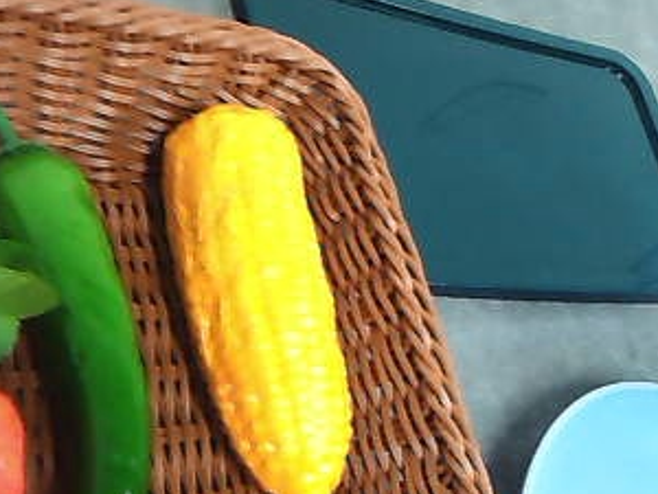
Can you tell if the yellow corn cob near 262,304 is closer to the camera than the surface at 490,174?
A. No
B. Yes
B. Yes
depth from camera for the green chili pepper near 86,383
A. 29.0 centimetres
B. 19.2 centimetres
A. 29.0 centimetres
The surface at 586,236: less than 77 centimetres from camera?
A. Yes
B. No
A. Yes
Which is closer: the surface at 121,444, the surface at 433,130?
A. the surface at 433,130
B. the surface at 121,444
B. the surface at 121,444
